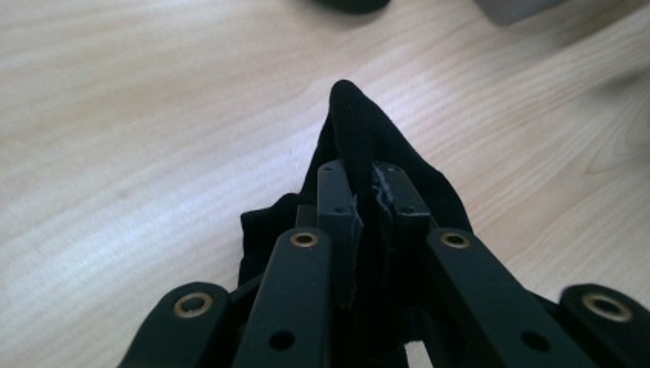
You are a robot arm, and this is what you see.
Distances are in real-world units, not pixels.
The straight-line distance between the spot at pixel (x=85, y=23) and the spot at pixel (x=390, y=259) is 20 cm.
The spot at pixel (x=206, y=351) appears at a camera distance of 5 cm.
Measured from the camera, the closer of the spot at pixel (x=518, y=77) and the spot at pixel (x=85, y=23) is the spot at pixel (x=85, y=23).
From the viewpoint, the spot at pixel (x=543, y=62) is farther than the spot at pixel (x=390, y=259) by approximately 15 cm.
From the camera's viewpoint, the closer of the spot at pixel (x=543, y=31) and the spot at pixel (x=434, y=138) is the spot at pixel (x=434, y=138).
